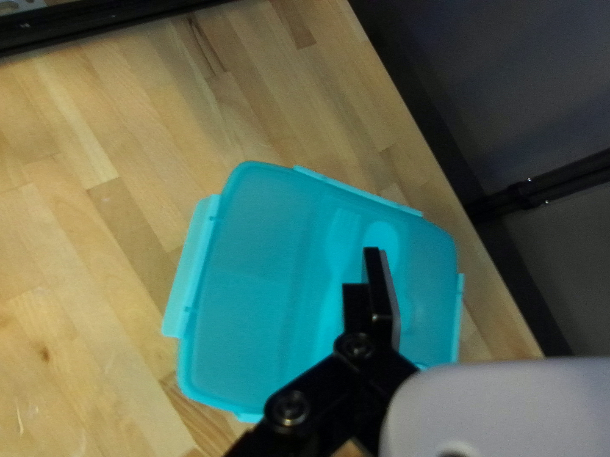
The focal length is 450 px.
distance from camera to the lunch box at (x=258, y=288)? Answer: approximately 32.3cm
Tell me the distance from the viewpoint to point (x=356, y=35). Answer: approximately 52.2cm
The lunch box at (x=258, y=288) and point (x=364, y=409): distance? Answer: approximately 22.6cm
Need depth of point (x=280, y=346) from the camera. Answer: approximately 32.1cm
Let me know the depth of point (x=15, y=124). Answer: approximately 35.1cm
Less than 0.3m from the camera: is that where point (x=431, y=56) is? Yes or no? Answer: no
